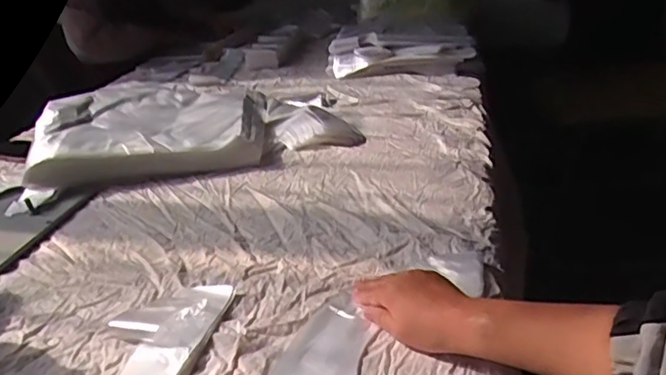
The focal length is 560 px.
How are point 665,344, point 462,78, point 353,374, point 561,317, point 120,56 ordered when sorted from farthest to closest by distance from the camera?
point 120,56 → point 462,78 → point 353,374 → point 561,317 → point 665,344

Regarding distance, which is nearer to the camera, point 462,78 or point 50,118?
point 50,118

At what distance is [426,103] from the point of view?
1036 mm

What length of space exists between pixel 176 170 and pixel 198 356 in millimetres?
416

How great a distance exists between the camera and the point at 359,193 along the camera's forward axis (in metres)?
0.779

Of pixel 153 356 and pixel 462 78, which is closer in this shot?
pixel 153 356

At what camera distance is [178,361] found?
52.0cm

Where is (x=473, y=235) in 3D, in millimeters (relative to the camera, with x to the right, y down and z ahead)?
(165, 57, 661)

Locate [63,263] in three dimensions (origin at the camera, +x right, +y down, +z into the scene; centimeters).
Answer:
(-34.0, 9.5, 70.8)

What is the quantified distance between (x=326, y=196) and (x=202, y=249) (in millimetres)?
183

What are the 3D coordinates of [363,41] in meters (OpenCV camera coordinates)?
(0.068, -0.319, 1.232)

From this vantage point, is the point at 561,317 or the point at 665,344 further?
the point at 561,317

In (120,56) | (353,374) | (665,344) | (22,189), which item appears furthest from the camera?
(120,56)

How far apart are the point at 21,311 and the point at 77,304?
6.2cm

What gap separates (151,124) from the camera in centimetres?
97.0

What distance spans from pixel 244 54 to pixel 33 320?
0.955 metres

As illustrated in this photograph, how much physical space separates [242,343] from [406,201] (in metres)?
0.304

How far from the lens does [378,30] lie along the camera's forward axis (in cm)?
124.6

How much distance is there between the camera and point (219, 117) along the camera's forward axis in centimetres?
96.8

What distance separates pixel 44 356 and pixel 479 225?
1.622 ft

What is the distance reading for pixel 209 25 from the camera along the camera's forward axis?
1798 millimetres

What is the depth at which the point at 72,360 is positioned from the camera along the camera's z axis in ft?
1.801

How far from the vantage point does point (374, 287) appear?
1.808 ft
